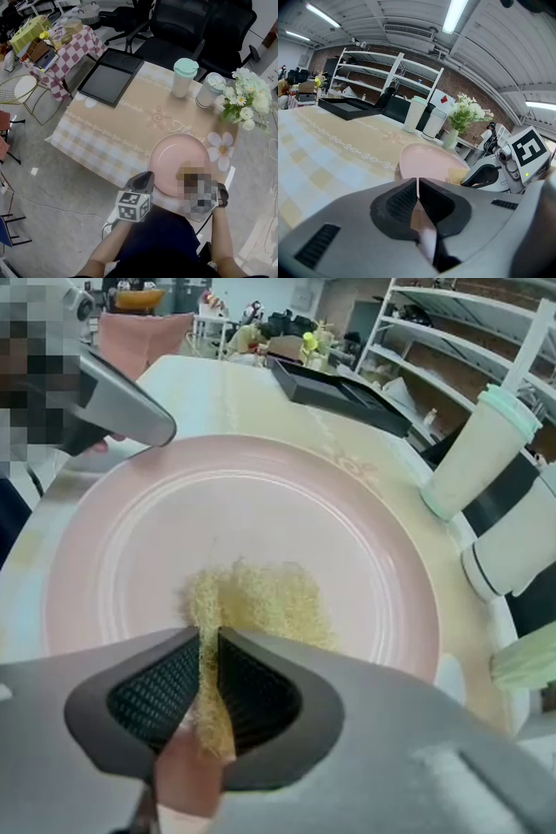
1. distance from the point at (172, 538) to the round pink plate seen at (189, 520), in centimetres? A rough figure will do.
Roughly 2 centimeters.
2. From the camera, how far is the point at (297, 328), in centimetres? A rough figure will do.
Roughly 285 centimeters.
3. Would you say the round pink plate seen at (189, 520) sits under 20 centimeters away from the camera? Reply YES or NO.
YES.
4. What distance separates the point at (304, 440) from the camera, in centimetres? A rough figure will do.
Roughly 28 centimeters.
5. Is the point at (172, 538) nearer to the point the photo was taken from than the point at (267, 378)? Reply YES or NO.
YES.
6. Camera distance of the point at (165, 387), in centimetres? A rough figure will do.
Roughly 26 centimeters.
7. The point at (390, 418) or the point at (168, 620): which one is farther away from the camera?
The point at (390, 418).
